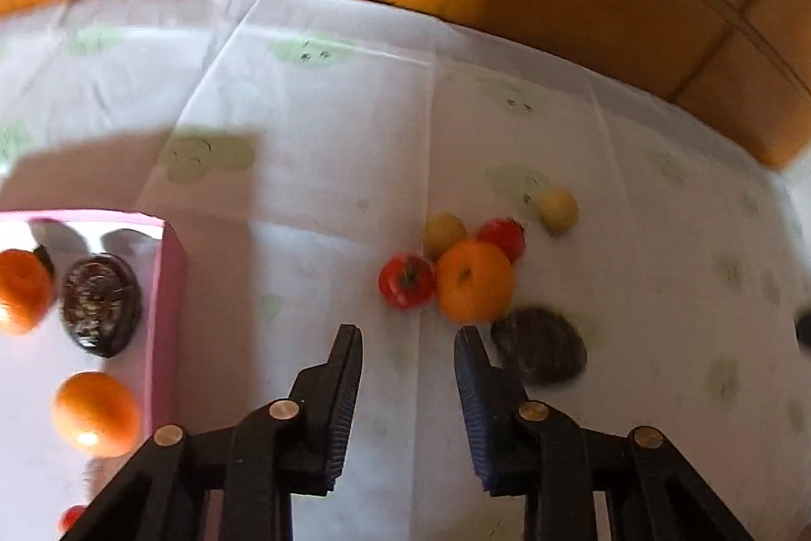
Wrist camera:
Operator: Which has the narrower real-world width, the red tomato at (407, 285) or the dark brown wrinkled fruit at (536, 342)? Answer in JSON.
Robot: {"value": "red tomato"}
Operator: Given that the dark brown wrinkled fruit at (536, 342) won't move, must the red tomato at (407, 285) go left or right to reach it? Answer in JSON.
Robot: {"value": "right"}
